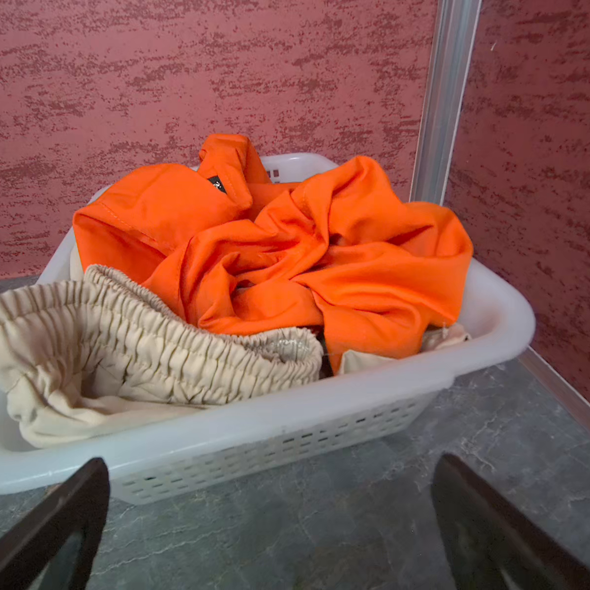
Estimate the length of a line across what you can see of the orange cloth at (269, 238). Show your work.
Real size ~ 24.3 cm
Edges: (108, 188), (461, 298)
Size in pixels = sqrt((461 - 108)**2 + (298 - 188)**2) = 370 px
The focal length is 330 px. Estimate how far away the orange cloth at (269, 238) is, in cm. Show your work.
Distance from the camera = focal length * real size / size in pixels = 330 * 24.3 / 370 = 21.7 cm
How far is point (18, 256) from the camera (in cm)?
47.4
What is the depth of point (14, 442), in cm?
13.7
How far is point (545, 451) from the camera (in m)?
0.209
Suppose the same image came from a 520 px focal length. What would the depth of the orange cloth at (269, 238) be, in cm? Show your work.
Distance from the camera = focal length * real size / size in pixels = 520 * 24.3 / 370 = 34.2 cm
